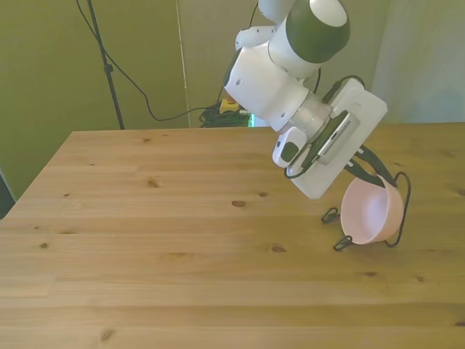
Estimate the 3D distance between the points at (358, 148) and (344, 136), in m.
0.03
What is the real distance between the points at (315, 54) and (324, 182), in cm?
20.6
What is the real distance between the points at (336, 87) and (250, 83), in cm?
14.7
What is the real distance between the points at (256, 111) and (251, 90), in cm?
3.8
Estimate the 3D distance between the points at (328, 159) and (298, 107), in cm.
10.0
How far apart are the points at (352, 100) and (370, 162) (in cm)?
10.8
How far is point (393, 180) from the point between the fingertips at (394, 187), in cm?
2.0
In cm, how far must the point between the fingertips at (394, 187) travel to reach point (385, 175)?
3.3
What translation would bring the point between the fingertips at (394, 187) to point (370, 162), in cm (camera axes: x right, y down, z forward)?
-4.7, -4.3, -1.4
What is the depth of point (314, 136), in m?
0.55
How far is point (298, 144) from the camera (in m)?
0.55
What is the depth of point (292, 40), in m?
0.51
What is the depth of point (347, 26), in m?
0.50
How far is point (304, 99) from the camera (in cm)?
53.7
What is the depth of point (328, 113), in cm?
54.1
